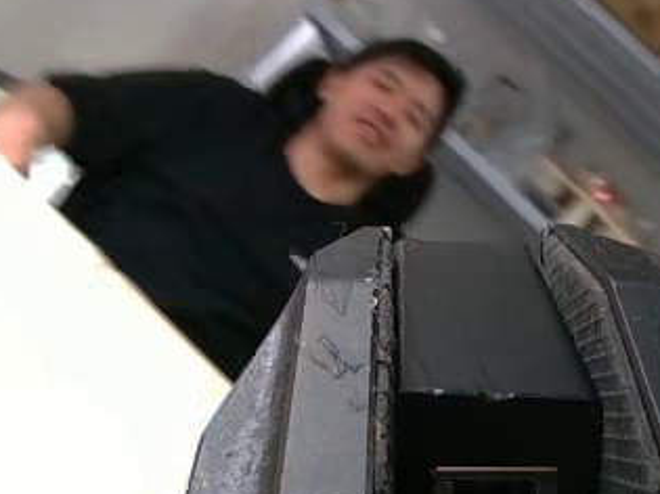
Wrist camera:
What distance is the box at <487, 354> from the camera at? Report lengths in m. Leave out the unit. 0.07
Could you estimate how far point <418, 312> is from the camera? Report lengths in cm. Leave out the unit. 8
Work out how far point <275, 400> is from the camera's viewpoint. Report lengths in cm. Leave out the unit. 7
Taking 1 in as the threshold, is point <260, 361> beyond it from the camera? yep
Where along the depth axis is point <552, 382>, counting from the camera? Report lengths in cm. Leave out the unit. 7
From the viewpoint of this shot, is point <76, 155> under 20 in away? nope
